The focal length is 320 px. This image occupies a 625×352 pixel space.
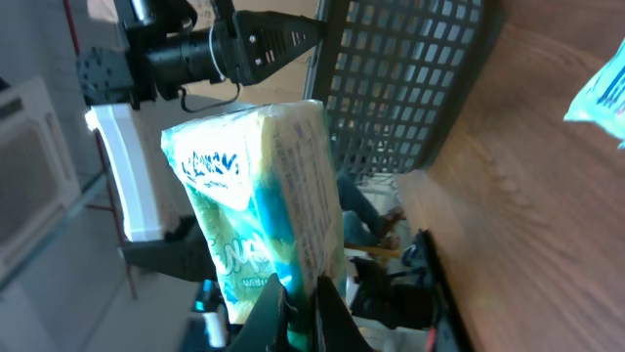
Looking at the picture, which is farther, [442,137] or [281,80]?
[281,80]

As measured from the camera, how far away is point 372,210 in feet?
8.290

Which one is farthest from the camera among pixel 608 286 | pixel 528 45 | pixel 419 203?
pixel 419 203

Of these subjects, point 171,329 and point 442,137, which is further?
point 171,329

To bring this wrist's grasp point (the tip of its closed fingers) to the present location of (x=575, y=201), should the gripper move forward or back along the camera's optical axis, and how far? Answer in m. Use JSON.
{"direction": "forward", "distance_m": 0.224}

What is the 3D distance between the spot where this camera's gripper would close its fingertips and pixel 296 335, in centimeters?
1.6

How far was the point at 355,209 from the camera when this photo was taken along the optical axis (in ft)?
8.120

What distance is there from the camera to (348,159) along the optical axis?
0.622 metres

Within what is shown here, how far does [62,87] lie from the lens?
2799 mm

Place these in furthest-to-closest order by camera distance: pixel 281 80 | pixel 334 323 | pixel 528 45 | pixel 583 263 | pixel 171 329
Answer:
pixel 171 329 > pixel 281 80 > pixel 528 45 > pixel 583 263 > pixel 334 323

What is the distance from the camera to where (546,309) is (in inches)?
13.06

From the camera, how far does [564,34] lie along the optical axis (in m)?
0.364

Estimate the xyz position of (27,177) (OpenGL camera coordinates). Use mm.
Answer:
(-2168, -23, -2413)

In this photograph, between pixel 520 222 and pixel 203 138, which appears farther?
pixel 520 222

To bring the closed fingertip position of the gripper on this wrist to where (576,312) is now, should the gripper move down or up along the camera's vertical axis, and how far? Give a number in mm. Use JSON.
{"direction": "down", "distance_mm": 96}

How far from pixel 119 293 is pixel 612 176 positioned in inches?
179.41

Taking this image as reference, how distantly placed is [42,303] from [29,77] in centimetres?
190.0

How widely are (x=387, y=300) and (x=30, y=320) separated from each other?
134.59 inches

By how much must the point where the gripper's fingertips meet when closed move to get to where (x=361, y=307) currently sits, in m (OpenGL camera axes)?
(0.076, -0.158, -0.364)

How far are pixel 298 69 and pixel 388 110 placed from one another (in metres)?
0.423

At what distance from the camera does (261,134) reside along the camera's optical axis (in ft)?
0.225

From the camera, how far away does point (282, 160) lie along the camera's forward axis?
7.2 centimetres

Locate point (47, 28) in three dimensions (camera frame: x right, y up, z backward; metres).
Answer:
(-2.173, 1.205, -2.602)

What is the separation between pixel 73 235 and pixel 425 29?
355.2 centimetres

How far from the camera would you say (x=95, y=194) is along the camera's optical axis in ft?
10.490

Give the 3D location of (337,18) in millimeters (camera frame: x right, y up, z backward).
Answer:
(39, 221, -447)

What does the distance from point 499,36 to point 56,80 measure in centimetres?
341.8
